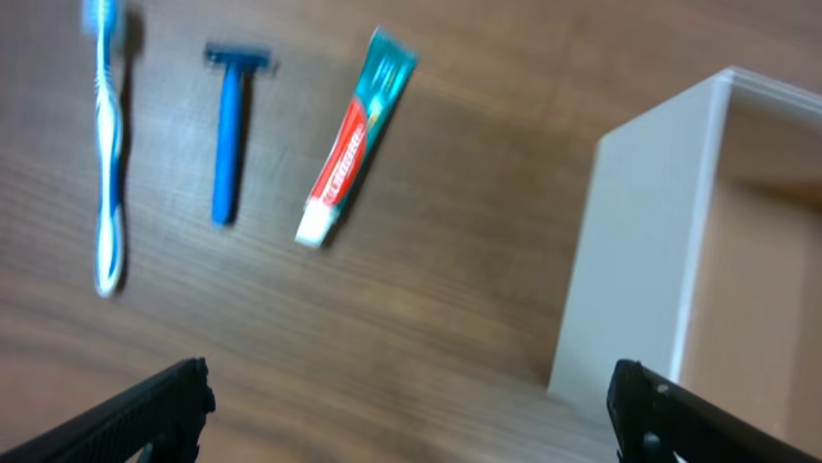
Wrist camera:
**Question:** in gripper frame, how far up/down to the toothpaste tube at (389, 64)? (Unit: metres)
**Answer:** 0.051 metres up

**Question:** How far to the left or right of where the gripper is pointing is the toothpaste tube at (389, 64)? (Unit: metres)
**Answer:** 0.014 metres left

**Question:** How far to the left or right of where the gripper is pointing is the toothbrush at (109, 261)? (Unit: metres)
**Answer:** 0.177 metres left

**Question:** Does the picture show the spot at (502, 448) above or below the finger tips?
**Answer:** below

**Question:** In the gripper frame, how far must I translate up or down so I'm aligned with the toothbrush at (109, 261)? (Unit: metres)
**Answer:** 0.050 metres down

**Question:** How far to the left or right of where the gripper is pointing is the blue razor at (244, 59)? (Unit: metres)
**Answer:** 0.106 metres left

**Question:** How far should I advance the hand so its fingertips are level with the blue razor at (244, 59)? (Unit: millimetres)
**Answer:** 214 millimetres

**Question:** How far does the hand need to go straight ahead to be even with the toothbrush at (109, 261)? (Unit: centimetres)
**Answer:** 13.9 centimetres

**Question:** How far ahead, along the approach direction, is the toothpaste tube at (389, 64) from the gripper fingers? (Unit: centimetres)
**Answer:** 22.2 centimetres

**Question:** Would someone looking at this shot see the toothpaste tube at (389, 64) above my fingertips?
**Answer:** yes

